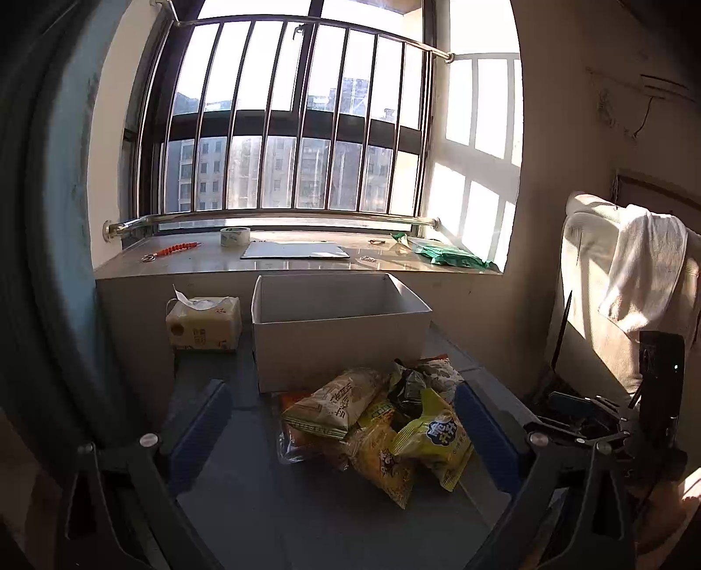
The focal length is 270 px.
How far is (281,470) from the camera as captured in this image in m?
0.261

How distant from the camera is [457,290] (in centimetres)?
73.0

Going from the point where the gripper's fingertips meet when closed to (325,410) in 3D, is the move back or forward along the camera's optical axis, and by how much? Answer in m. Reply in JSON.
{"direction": "forward", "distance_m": 0.132}

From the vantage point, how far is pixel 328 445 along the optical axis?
10.15 inches

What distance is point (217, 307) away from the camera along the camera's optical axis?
44.5 centimetres

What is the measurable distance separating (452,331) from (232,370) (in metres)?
0.643

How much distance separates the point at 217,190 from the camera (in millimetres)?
838

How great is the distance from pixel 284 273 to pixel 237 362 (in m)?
0.222

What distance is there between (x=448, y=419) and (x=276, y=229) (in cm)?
99.3

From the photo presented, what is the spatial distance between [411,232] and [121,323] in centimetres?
122.1

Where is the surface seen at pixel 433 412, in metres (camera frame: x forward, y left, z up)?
(0.294, -0.105, -0.130)

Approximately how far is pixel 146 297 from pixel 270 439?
1.444 ft

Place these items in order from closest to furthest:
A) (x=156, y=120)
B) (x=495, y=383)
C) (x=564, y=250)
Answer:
(x=495, y=383)
(x=564, y=250)
(x=156, y=120)

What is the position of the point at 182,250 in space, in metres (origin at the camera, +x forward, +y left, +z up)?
(0.677, 0.479, 0.158)

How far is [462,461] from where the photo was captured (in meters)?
0.264

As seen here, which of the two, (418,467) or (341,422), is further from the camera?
(418,467)

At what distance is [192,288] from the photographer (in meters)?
0.516

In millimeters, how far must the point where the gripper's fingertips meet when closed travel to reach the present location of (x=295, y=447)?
182

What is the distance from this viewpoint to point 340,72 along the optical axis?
75.0 cm

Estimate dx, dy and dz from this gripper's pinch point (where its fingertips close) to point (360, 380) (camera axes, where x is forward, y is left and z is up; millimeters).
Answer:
(213, -20, -66)

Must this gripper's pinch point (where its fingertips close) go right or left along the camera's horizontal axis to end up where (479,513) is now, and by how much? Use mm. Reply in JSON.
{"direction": "right", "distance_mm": 153}

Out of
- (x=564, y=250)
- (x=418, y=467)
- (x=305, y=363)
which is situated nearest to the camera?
(x=418, y=467)

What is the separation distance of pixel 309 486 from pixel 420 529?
132mm

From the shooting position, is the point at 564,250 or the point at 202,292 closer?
the point at 202,292

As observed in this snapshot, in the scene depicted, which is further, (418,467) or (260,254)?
(260,254)

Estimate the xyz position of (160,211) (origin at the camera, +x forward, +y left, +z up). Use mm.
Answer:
(818, 717, 356)

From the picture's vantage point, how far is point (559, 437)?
0.403 ft
